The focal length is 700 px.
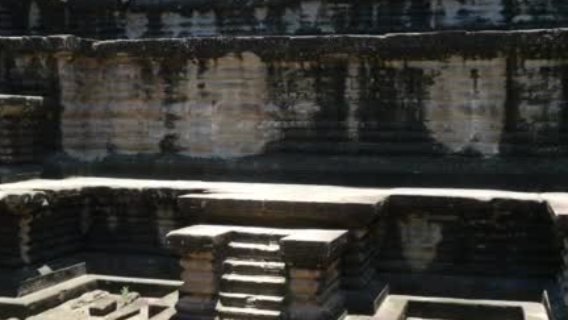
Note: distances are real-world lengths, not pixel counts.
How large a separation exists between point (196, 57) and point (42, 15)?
15.9ft

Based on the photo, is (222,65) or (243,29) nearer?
(222,65)

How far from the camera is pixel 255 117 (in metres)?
10.7

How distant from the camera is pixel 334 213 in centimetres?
778

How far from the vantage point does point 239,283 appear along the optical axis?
7388mm

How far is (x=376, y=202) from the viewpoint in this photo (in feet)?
26.0

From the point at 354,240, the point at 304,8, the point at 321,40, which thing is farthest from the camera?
the point at 304,8

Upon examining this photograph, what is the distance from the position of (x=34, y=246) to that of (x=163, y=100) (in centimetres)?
315

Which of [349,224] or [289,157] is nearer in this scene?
[349,224]

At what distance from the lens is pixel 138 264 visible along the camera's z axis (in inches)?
393

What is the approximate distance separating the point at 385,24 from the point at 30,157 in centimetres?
636

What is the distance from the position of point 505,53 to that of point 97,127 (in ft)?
21.3

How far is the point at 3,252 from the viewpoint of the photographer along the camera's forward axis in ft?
29.5

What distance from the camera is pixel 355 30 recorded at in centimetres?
1231

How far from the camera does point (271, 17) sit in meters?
13.0

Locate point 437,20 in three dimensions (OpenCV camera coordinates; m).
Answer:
(2.63, -2.40, 11.94)

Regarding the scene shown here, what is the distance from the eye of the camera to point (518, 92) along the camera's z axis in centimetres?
951

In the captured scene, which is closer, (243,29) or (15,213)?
(15,213)

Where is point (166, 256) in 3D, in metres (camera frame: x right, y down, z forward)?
(-1.68, 1.37, 9.96)

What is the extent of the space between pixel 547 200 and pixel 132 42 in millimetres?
6572

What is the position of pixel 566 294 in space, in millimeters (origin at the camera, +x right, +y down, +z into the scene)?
(2850, 1354, 7133)

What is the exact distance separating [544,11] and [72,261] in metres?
8.37

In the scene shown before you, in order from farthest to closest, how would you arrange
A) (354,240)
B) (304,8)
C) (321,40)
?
(304,8)
(321,40)
(354,240)
